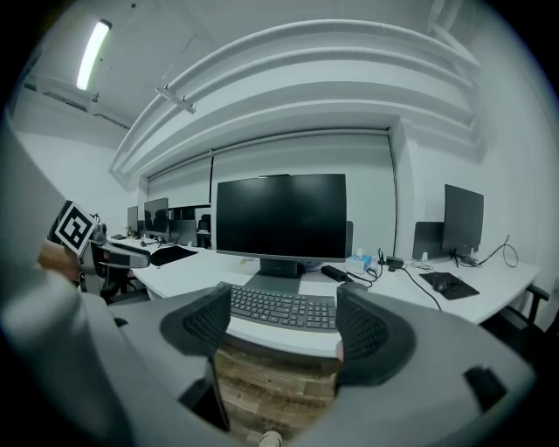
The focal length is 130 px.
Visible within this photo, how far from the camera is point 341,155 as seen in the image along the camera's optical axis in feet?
3.18

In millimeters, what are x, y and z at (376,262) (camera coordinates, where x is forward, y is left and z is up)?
(624, -517, -218)

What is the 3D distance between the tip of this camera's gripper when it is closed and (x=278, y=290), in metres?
0.40

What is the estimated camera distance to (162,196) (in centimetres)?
168.7

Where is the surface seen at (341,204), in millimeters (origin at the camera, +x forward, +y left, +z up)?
(446, -211, 65)

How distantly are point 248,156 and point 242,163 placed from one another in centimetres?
9.2

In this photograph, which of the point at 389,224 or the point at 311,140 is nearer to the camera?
the point at 389,224

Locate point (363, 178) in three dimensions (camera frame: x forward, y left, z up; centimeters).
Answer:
(93.3, -65.5, 35.5)

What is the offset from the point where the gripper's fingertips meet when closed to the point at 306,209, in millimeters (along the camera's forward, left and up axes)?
(368, -95, 103)

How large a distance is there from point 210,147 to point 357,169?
1.50 m

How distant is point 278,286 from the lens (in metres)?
0.48

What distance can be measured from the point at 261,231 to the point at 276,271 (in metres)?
0.20

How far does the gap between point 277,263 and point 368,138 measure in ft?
3.98

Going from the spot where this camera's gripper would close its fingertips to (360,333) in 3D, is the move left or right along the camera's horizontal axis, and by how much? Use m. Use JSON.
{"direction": "right", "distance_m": 0.050}

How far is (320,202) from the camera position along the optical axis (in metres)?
0.46

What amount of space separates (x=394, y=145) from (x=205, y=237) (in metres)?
2.02

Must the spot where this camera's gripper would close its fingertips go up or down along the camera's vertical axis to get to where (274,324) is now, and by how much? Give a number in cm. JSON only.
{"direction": "down", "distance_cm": 20.7}

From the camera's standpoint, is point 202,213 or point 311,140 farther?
point 202,213

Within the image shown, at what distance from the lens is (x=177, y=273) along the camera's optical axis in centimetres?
55.0

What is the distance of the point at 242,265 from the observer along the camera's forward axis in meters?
0.72

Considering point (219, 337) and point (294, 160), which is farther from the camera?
point (294, 160)

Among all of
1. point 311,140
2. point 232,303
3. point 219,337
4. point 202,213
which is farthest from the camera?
point 202,213

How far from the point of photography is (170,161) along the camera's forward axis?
4.650 ft

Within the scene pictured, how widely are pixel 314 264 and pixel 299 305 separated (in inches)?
11.05

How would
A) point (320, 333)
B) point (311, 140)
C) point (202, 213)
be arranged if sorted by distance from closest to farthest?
point (320, 333) → point (311, 140) → point (202, 213)

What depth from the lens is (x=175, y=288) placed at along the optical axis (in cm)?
42.0

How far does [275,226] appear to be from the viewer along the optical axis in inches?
19.69
